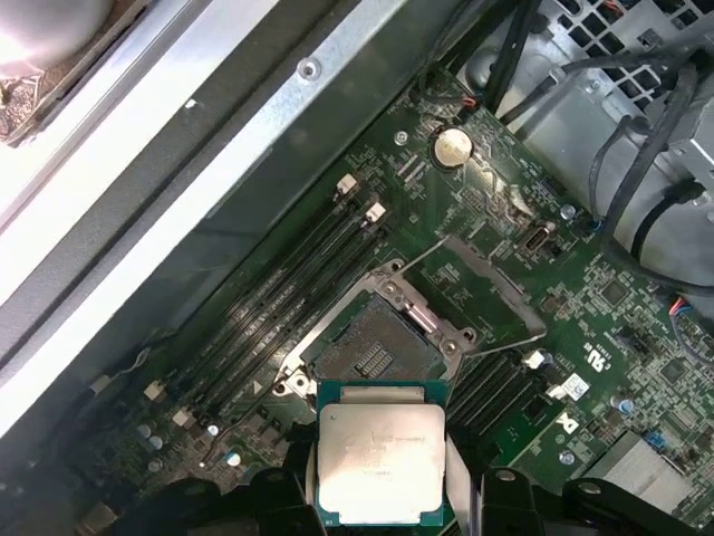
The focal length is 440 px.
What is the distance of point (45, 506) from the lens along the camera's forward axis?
0.634ft

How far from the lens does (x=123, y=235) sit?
94mm

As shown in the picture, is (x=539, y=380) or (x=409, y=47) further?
(x=539, y=380)

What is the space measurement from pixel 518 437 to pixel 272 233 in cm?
17.0

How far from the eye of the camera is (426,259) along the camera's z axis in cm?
24.7

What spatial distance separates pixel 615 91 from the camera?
9.86 inches

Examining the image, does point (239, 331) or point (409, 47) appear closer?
point (409, 47)

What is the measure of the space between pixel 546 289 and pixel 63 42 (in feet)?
0.983

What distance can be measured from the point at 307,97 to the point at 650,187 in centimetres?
24.7

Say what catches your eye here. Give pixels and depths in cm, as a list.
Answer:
- cpu (379,460): 14.5 cm
- open socket (374,348): 24.7 cm

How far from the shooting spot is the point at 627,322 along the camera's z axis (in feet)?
0.826

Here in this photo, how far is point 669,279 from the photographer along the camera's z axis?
0.790 ft

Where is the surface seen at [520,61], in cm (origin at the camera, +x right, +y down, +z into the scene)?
(9.6, -12.4, 25.7)

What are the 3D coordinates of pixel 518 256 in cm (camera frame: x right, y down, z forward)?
(9.1, -1.0, 24.8)

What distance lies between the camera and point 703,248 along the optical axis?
0.263 m

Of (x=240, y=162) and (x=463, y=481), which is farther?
(x=463, y=481)

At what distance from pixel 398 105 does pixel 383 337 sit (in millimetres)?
128

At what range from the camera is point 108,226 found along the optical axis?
0.302 ft
